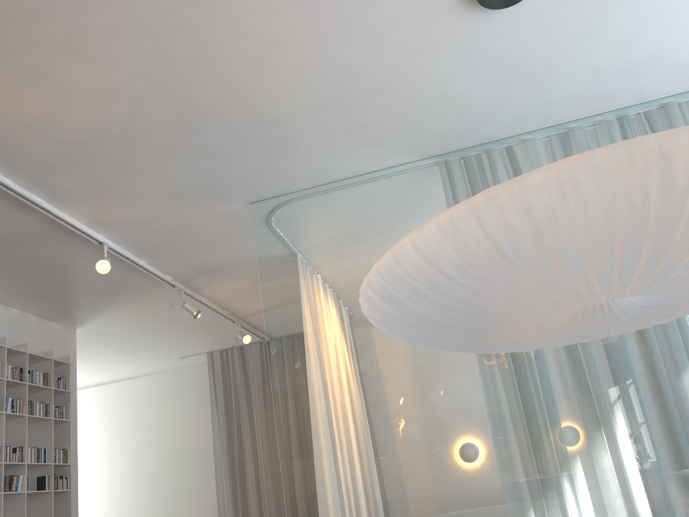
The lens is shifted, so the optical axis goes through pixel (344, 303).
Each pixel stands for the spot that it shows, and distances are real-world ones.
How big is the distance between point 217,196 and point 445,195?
130 cm

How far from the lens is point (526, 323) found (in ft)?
5.69

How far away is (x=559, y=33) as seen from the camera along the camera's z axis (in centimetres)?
256

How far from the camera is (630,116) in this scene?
3162 mm

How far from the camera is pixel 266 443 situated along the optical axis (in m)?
6.23

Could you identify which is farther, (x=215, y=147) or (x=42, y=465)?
(x=42, y=465)

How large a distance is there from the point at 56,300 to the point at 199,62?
9.36 ft

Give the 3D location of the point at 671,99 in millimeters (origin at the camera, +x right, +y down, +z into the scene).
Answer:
(1725, -1071, 3136)

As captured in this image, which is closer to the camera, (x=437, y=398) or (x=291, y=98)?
(x=291, y=98)

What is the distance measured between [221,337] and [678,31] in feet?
15.5

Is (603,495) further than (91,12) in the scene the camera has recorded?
Yes

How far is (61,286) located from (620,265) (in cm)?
397

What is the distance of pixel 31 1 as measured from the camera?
6.60 feet

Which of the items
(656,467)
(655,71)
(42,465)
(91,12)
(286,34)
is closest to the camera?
(91,12)

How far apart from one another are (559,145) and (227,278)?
8.54 ft

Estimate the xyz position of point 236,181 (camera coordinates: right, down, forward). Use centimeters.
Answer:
(-60, -68, 331)

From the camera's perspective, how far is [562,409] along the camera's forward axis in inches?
112

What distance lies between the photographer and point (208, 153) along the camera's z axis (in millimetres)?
3010

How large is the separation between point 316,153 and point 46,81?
51.5 inches

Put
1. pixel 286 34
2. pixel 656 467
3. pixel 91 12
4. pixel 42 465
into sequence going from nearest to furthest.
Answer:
pixel 91 12
pixel 286 34
pixel 656 467
pixel 42 465

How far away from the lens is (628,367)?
2.84m

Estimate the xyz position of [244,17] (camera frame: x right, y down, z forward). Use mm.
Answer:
(-373, -1064, 2220)

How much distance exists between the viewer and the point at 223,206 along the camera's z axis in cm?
355
